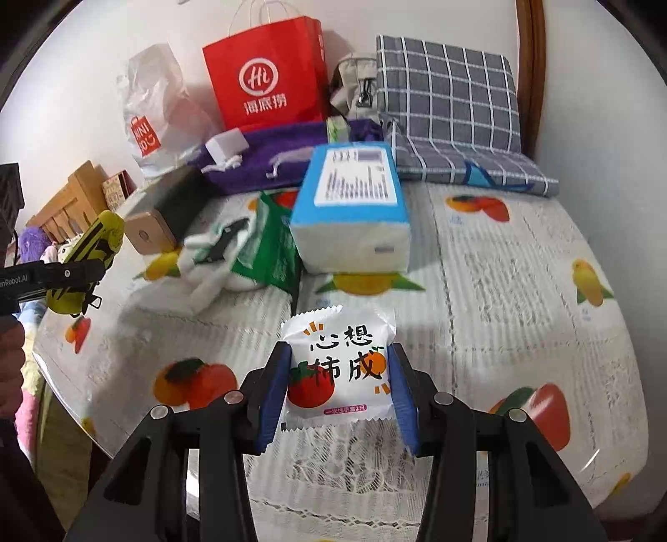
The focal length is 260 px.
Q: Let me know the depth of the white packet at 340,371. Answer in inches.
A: Roughly 4.4 in.
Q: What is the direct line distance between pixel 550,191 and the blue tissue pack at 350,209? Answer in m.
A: ~0.332 m
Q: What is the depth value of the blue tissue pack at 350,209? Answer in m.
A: It's 0.183 m away.
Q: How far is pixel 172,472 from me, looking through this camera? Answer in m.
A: The depth is 0.045 m.
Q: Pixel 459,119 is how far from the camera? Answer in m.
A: Around 0.339 m.
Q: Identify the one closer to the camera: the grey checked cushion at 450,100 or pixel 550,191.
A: Pixel 550,191, by the look of it.
